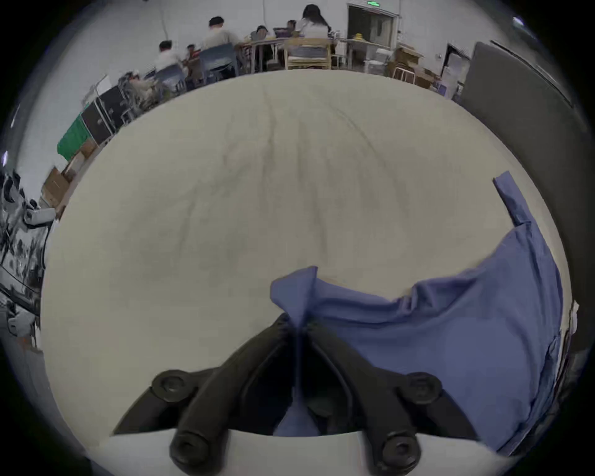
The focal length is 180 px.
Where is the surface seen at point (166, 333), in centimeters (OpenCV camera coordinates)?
(-10.9, 7.9, 10.6)

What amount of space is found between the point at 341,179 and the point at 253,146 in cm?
12.2

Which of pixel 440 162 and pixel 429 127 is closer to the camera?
pixel 440 162

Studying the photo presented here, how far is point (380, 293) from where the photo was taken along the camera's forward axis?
11.8cm

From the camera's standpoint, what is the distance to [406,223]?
0.469ft

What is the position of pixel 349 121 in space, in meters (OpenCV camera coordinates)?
(0.082, -0.187, 0.233)

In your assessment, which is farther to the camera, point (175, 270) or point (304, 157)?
point (304, 157)

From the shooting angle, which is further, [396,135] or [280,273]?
[396,135]

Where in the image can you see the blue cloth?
(434, 321)

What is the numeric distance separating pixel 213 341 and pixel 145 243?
134 mm

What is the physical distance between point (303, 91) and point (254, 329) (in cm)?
45.8

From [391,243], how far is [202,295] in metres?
0.160

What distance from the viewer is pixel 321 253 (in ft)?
0.440

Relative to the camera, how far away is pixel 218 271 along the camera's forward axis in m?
0.130

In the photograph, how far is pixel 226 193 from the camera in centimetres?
16.8

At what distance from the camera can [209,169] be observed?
18.9 centimetres

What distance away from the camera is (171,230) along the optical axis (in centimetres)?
15.1

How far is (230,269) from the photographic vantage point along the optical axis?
0.131 meters
